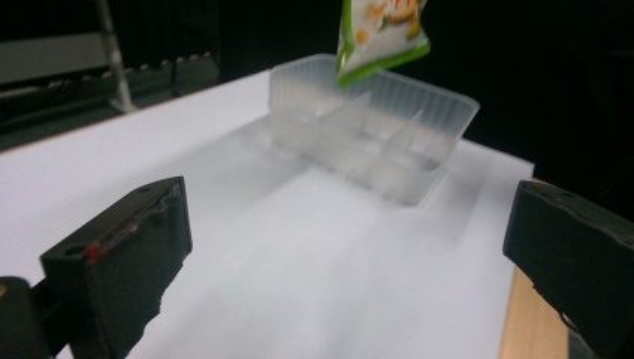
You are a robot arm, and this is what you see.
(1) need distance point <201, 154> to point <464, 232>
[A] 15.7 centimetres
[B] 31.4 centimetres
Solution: B
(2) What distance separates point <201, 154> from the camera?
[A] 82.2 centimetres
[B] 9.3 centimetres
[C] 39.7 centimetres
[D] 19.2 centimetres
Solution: C
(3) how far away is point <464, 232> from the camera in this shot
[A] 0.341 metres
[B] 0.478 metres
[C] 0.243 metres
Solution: A
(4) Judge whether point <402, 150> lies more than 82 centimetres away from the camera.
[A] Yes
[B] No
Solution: B
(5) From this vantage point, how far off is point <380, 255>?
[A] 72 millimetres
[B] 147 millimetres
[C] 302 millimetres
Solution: C
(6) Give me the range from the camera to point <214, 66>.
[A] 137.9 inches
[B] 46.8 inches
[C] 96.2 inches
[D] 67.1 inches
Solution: C
